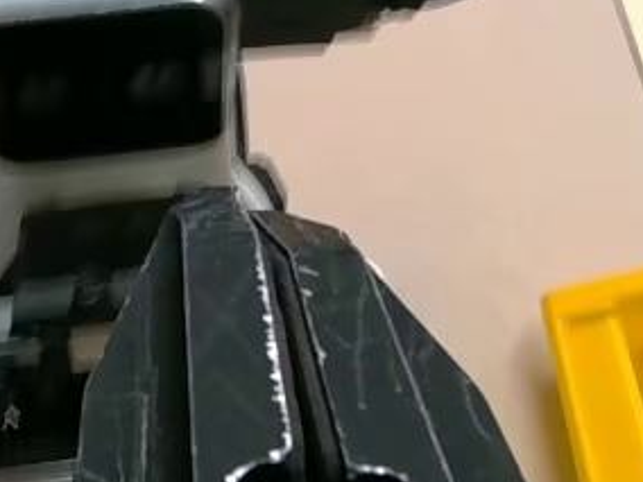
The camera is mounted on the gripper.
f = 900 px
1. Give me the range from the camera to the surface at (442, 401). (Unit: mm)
Approx. 69mm
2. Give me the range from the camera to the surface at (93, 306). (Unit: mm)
Approx. 143mm
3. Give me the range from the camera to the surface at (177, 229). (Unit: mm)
Approx. 81mm
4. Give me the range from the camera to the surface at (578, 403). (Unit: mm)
Approx. 341mm
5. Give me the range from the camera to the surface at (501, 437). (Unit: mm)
Approx. 69mm
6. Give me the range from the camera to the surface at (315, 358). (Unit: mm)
Approx. 69mm
